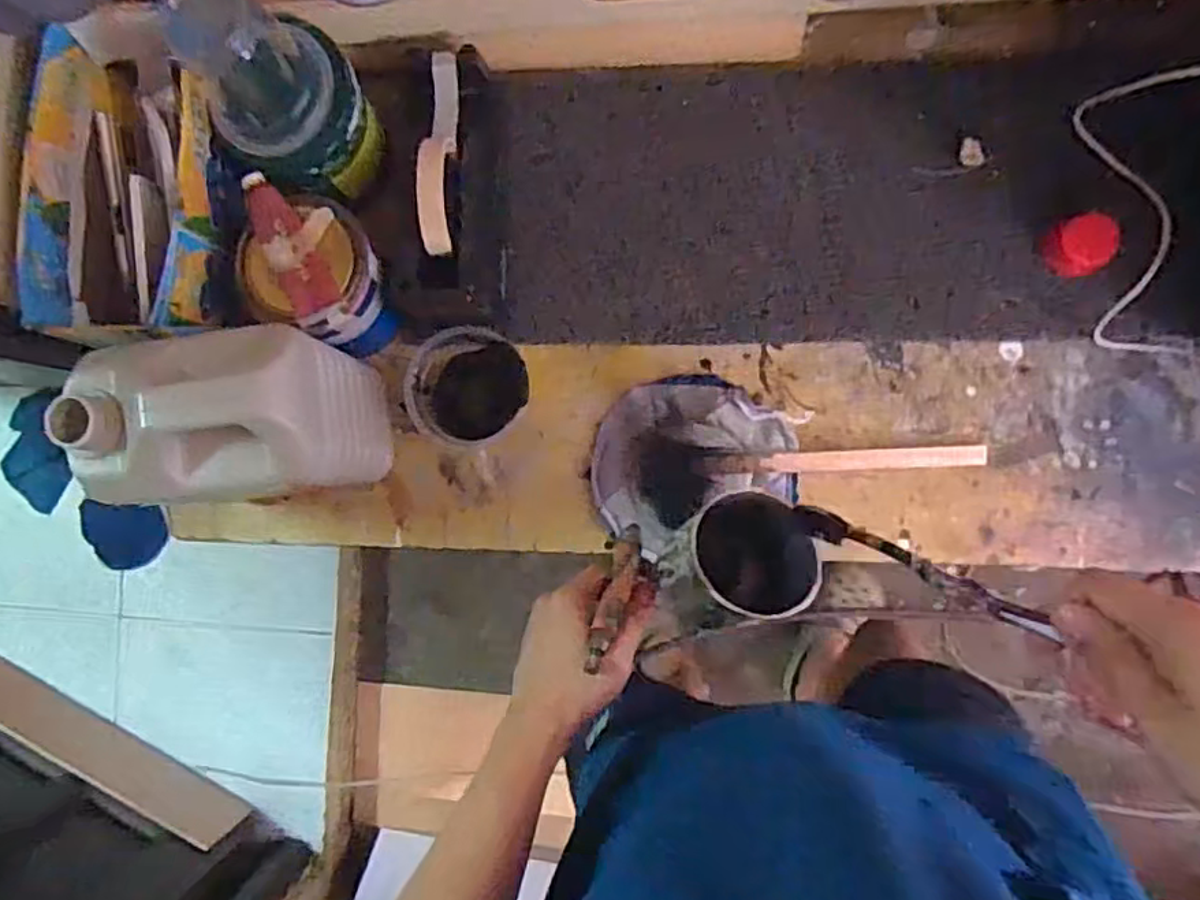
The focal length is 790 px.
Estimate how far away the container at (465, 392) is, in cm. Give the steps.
Edges: (401, 385), (529, 385)
True size ≈ 10.4 cm
Size in pixels = 529 − 401 = 128 px
Distance = focal length × true size / size in pixels = 790 × 10.4 / 128 = 64.2 cm
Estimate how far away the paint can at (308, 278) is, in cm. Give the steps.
Edges: (238, 255), (398, 325)
True size ≈ 14.1 cm
Size in pixels = √((398 − 238)² + (325 − 255)²) = 175 px
Distance = focal length × true size / size in pixels = 790 × 14.1 / 175 = 63.7 cm
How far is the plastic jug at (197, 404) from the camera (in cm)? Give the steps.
Edges: (48, 437), (385, 395)
True size ≈ 25.6 cm
Size in pixels = √((385 − 48)² + (437 − 395)²) = 340 px
Distance = focal length × true size / size in pixels = 790 × 25.6 / 340 = 59.5 cm
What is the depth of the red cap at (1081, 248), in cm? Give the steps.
Edges: (1042, 245), (1121, 245)
True size ≈ 5.9 cm
Size in pixels = 1121 − 1042 = 79 px
Distance = focal length × true size / size in pixels = 790 × 5.9 / 79 = 59.0 cm
